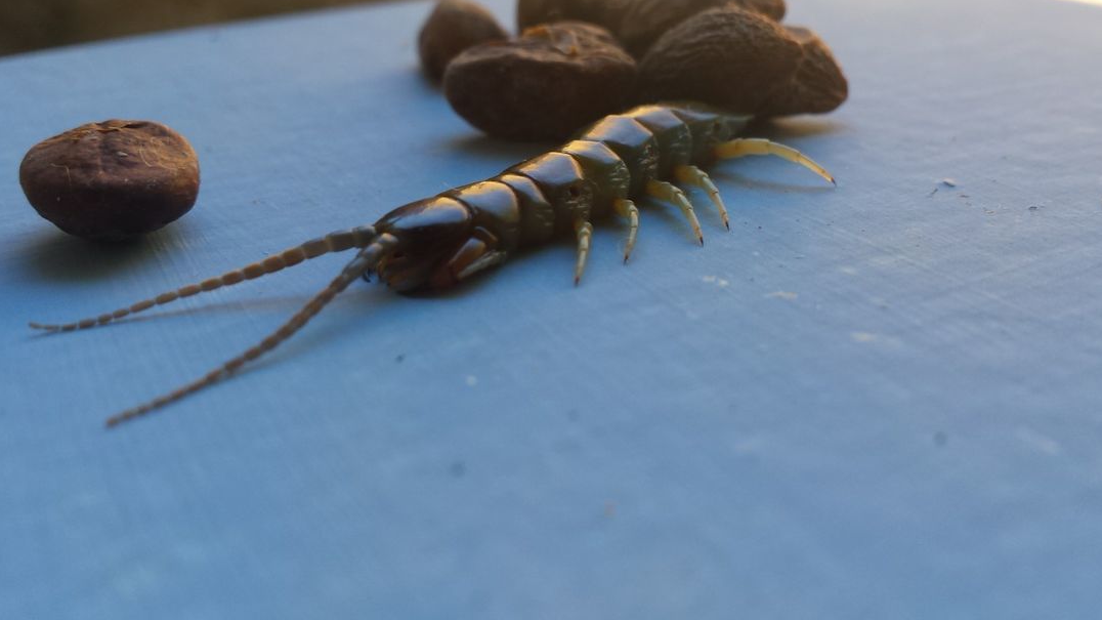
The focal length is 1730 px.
range to pixel (735, 383):
8 cm
z offset the round brown seed at (743, 67) from pixel (195, 497):
3 cm
depth of pixel (379, 364):
9 cm
camera range to pixel (684, 196):
10 cm
